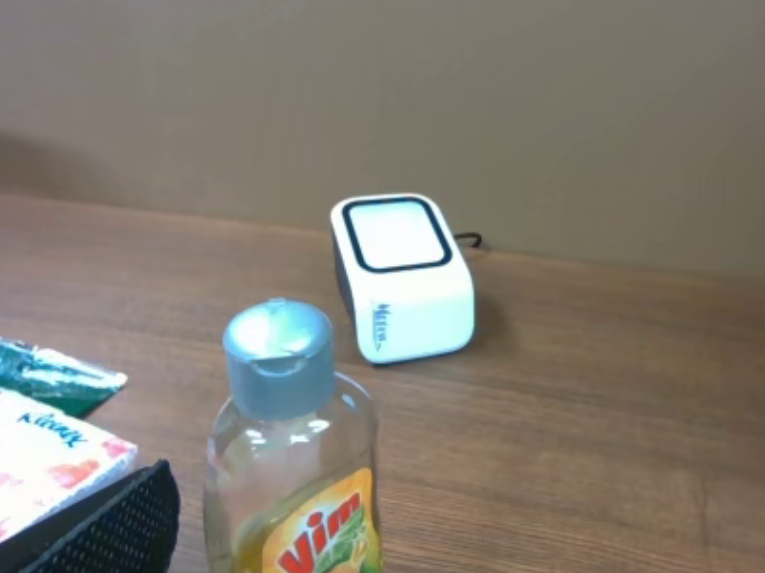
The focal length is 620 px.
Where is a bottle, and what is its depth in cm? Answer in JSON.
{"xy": [288, 493], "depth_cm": 18.8}
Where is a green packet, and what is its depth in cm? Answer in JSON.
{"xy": [65, 381], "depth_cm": 40.4}
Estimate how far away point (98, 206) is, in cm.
70.5
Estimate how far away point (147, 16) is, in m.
0.602
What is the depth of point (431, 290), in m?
0.446
